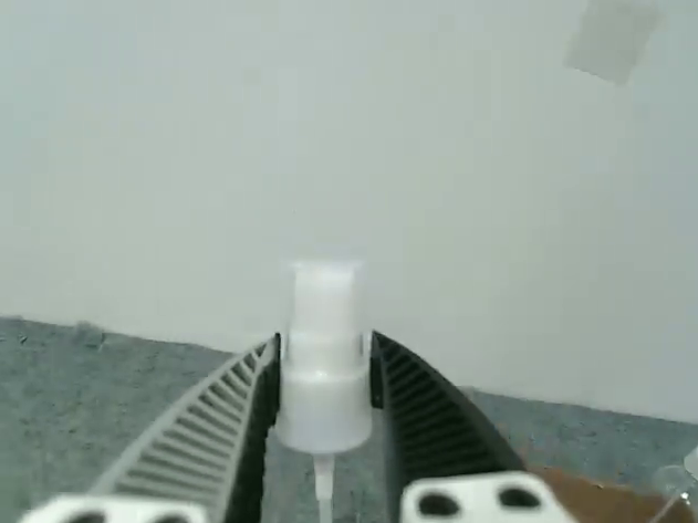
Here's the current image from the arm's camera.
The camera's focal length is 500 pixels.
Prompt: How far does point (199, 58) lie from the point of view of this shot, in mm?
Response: 403 millimetres

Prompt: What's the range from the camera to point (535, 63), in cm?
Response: 40.7 centimetres

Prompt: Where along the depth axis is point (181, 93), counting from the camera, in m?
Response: 0.415 metres

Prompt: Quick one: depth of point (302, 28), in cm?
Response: 39.4 centimetres

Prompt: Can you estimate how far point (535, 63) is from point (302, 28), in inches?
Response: 7.5 inches

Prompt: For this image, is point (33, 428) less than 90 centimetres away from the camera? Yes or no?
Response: Yes

